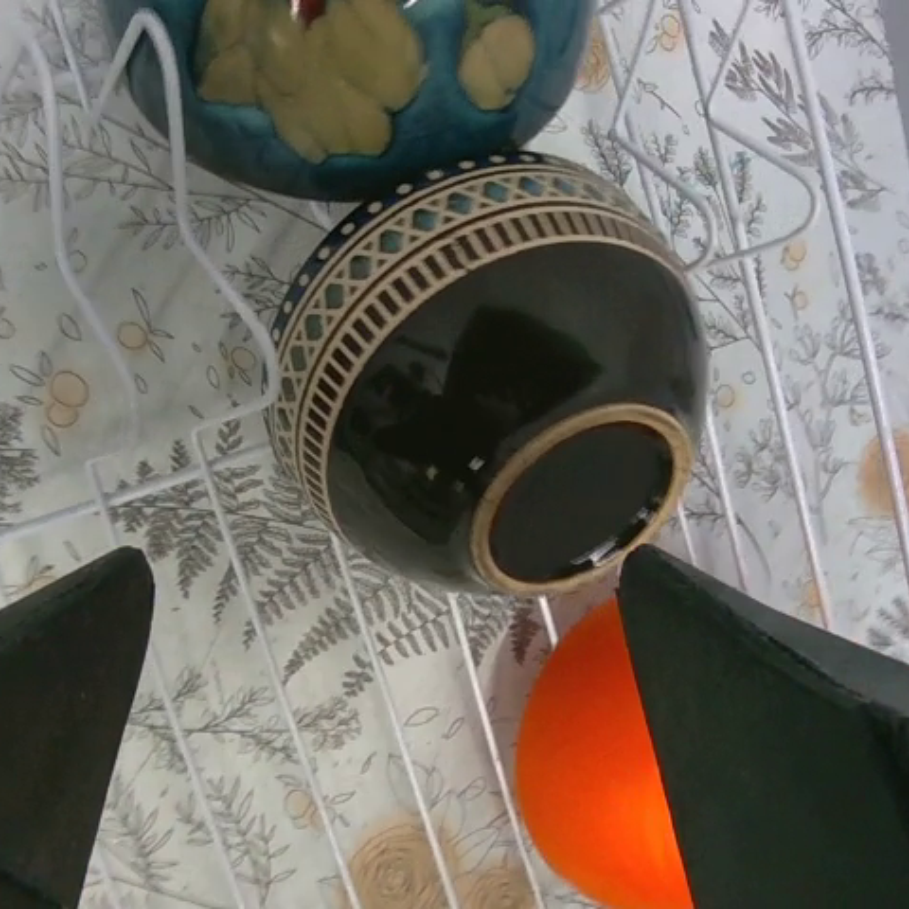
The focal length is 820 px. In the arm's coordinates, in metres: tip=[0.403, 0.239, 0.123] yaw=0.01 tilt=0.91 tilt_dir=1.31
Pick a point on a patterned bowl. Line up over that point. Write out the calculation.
Patterned bowl: pixel (489, 336)
Going straight down, the gripper lands at: (268, 519)
Gap right in the image ~ 0.023 m
Gap up in the image ~ 0.043 m
Image right, in the arm's axes = (cos(yaw), sin(yaw)) = (cos(0.01), sin(0.01)) = (1.000, 0.010)
Image up, in the arm's axes = (-sin(yaw), cos(yaw)) = (-0.010, 1.000)
Move = gap right * image right + gap up * image up = 0.023 * (1.000, 0.010) + 0.043 * (-0.010, 1.000) = (0.023, 0.043) m
New position = tip + move = (0.403, 0.239) + (0.023, 0.043) = (0.426, 0.282) m
Distance to move = sqrt(0.023**2 + 0.043**2) = 0.049 m
Already lined up (within 0.02 m)? 0.049 >= 0.02, so no
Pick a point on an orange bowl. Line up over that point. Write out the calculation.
Orange bowl: pixel (589, 794)
Going straight down, the gripper lands at: (268, 519)
Gap right in the image ~ 0.078 m
Gap up in the image ~ -0.075 m
Image right, in the arm's axes = (cos(yaw), sin(yaw)) = (cos(0.01), sin(0.01)) = (1.000, 0.010)
Image up, in the arm's axes = (-sin(yaw), cos(yaw)) = (-0.010, 1.000)
Move = gap right * image right + gap up * image up = 0.078 * (1.000, 0.010) + (-0.075) * (-0.010, 1.000) = (0.079, -0.074) m
New position = tip + move = (0.403, 0.239) + (0.079, -0.074) = (0.482, 0.165) m
Distance to move = sqrt(0.079**2 + (-0.074)**2) = 0.108 m
Already lined up (within 0.02 m)? 0.108 >= 0.02, so no
